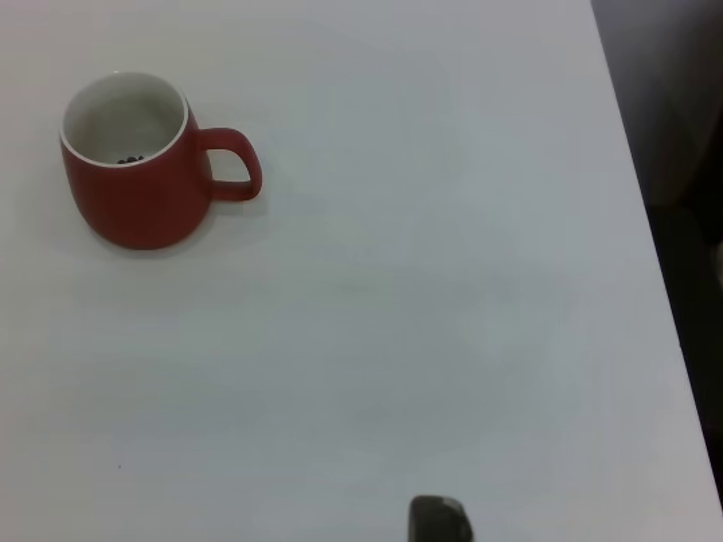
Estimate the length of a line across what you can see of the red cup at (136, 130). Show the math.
True size ~ 11.6 cm
Opposite edges: (105, 76), (194, 227)
Size in the image = sqrt((194 - 105)**2 + (227 - 76)**2) = 175 px
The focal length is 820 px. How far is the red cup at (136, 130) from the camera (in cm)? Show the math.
Depth = focal length * true size / size in the image = 820 * 11.6 / 175 = 54.4 cm
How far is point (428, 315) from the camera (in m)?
0.536
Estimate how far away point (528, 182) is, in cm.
58.7
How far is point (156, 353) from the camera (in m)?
0.528
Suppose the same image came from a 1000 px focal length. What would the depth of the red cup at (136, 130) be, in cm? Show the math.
Depth = focal length * true size / size in the image = 1000 * 11.6 / 175 = 66.3 cm
